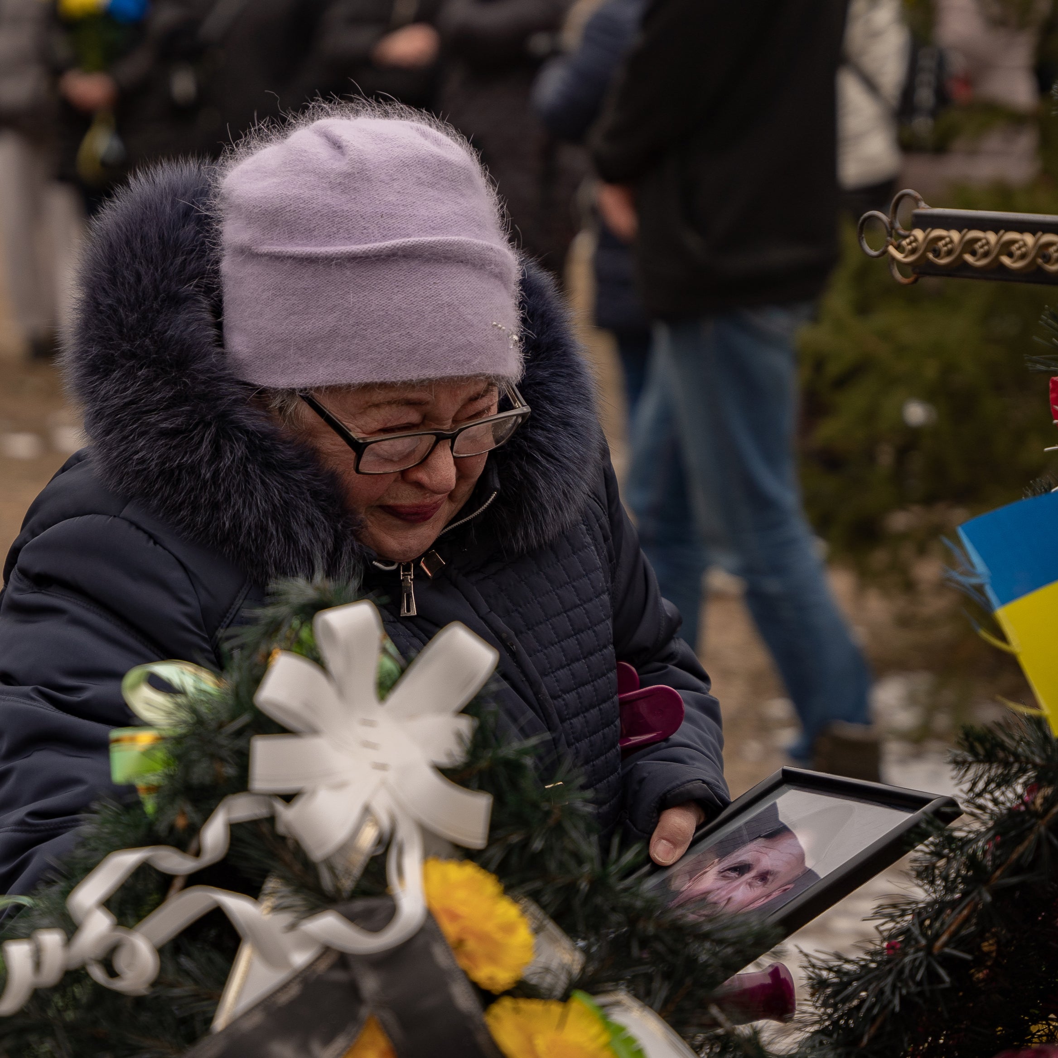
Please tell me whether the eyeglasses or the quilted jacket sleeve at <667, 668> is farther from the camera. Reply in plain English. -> In terms of distance to the camera, between the eyeglasses and the quilted jacket sleeve at <667, 668> the larger belongs to the quilted jacket sleeve.
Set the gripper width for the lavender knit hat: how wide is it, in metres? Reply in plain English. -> In reality, the lavender knit hat is 0.20 m wide.
